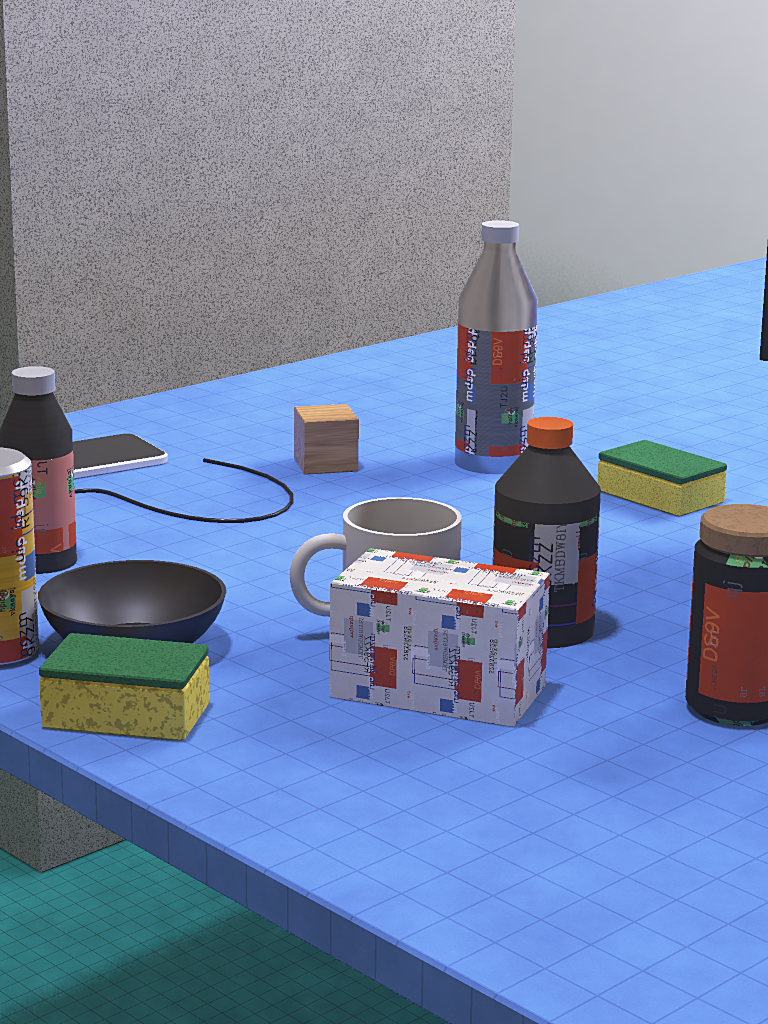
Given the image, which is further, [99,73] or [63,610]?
[99,73]

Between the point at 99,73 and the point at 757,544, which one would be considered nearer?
the point at 757,544

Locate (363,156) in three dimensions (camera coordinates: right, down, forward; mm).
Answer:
(-25, -434, 2630)

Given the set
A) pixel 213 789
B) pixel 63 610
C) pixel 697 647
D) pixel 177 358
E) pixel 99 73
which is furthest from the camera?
pixel 177 358

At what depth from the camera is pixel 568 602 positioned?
141.3 centimetres

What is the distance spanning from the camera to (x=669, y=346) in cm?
218.7

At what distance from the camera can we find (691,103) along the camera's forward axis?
3.834 meters

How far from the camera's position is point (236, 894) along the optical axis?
1.150 metres

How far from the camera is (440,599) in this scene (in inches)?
50.85

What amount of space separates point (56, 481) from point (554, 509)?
36.8cm

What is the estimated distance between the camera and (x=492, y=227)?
1729 millimetres

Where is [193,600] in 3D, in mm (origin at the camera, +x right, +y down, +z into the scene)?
(-127, 59, 1440)

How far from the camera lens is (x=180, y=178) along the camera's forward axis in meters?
2.442

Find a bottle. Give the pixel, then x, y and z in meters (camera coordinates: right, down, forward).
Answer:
(50,464), at (-0.235, -0.033, 1.518)

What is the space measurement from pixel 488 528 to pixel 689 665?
356mm

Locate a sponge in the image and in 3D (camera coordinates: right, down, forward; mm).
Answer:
(124, 686), at (-153, 103, 1271)

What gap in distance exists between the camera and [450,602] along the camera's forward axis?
1.290m

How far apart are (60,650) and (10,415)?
0.891ft

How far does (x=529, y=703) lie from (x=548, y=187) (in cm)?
283.2
